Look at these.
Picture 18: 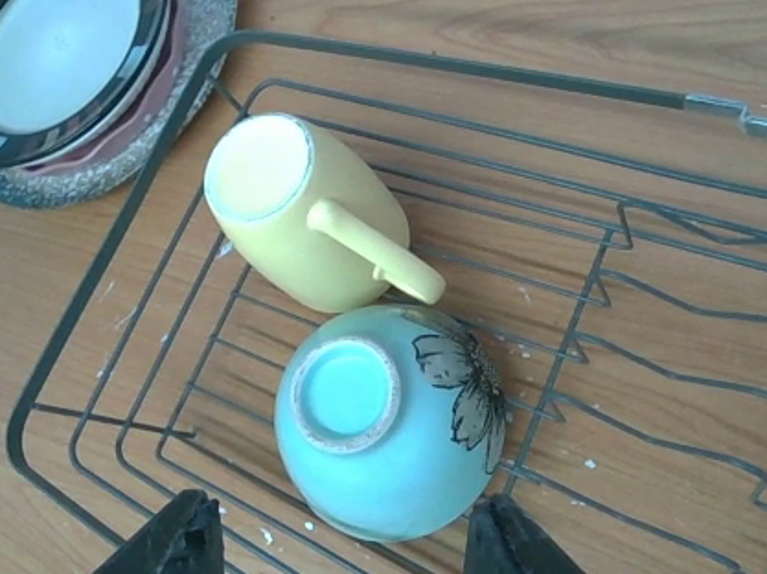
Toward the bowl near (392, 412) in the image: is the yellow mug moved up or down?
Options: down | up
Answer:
down
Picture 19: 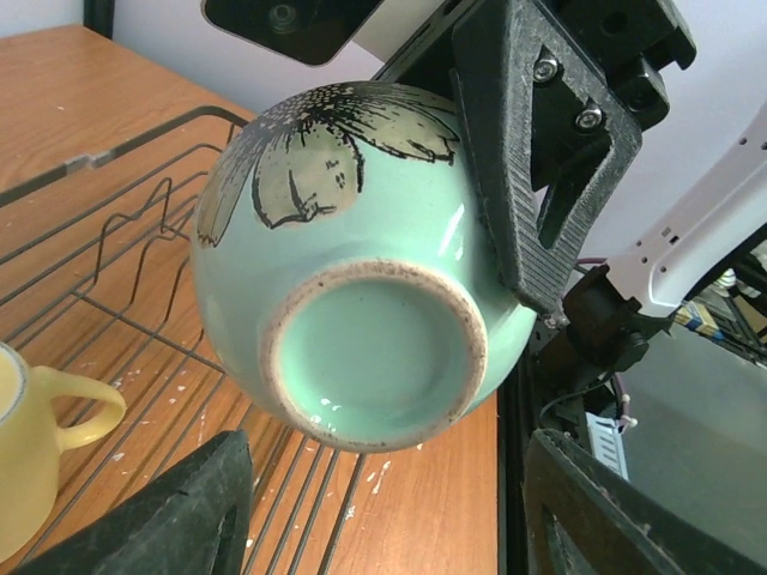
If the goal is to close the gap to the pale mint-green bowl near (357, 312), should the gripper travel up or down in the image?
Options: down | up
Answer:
up
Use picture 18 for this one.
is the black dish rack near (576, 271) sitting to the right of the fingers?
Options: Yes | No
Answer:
Yes
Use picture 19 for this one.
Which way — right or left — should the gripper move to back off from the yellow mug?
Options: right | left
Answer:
right
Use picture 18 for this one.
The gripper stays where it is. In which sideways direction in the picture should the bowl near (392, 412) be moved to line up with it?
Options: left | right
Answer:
left
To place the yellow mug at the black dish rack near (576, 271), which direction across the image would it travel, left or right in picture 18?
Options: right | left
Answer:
right
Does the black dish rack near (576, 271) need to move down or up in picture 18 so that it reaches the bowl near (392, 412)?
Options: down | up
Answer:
down
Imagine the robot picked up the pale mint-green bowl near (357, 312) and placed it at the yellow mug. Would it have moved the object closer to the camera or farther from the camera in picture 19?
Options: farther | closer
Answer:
farther
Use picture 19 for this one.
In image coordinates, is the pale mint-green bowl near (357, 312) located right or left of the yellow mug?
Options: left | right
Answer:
right
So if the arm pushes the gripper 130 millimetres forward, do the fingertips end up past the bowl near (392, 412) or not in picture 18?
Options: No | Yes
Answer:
No
